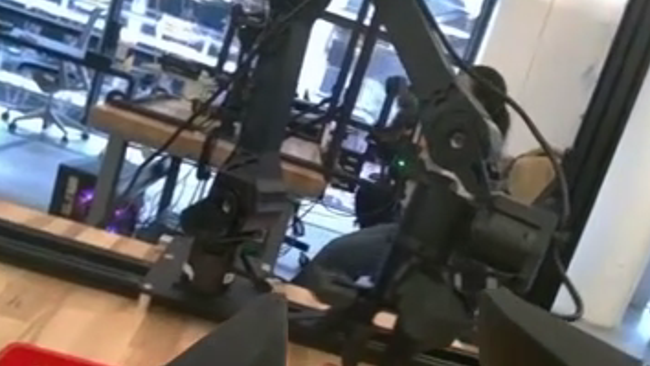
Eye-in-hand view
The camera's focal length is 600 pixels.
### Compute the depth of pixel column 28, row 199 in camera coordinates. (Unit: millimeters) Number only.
3215

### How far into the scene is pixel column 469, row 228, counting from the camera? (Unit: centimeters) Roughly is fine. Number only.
53

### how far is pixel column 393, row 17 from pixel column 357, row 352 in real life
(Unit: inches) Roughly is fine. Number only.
13

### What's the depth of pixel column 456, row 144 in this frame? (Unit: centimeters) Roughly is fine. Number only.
53

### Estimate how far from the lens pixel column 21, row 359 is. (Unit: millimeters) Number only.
384

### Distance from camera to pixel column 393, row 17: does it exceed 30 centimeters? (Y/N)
Y.

